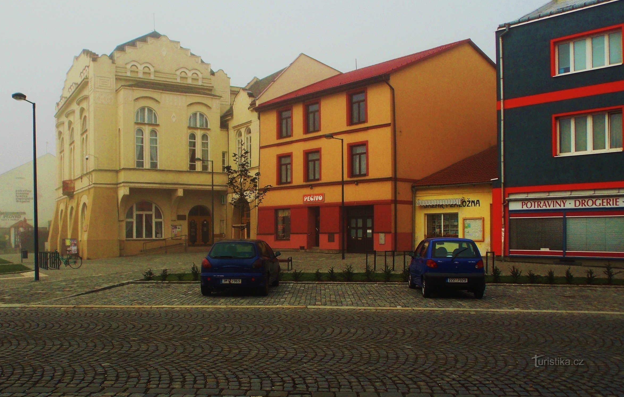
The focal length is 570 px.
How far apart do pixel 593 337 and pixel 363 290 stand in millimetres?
7692

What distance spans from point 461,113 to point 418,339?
93.1ft

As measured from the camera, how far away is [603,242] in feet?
73.7

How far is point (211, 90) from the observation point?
146 feet

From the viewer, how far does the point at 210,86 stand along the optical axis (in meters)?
44.5

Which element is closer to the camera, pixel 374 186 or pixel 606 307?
pixel 606 307

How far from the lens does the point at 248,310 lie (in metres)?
12.7

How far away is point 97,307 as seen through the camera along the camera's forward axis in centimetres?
1338

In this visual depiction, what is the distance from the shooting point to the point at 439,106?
3401 cm

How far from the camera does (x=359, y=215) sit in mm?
33371

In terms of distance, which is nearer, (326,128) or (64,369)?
(64,369)

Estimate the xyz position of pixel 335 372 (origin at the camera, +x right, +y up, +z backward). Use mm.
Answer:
(277, -2071, -6736)

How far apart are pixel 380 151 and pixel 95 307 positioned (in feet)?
69.5

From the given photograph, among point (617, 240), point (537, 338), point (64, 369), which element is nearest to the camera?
point (64, 369)

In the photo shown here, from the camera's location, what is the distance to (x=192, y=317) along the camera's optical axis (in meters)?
11.5

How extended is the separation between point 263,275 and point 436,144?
21356 mm

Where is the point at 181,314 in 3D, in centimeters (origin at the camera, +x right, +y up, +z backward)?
(-277, -245, -1202)

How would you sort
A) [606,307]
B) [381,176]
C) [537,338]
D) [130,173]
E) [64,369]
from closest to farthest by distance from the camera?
1. [64,369]
2. [537,338]
3. [606,307]
4. [381,176]
5. [130,173]

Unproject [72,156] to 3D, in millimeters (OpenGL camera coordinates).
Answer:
(-20939, 3699, -49598)

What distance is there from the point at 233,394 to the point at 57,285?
1515cm

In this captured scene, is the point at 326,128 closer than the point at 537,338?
No

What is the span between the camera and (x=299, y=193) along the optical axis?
119 feet

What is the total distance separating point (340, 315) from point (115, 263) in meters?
23.0
